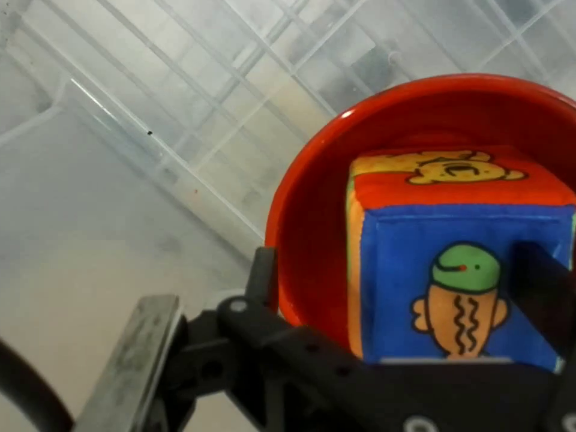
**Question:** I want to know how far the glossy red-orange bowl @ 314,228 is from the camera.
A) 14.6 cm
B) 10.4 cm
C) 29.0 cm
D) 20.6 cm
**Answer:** D) 20.6 cm

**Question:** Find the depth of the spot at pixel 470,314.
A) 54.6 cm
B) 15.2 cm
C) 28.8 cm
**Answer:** B) 15.2 cm

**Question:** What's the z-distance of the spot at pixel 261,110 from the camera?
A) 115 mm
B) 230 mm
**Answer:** B) 230 mm

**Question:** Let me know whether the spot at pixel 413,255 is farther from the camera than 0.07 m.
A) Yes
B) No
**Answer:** A) Yes

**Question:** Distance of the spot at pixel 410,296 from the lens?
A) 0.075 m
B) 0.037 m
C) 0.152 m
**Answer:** C) 0.152 m

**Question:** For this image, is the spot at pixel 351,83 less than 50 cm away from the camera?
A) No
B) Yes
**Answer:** B) Yes

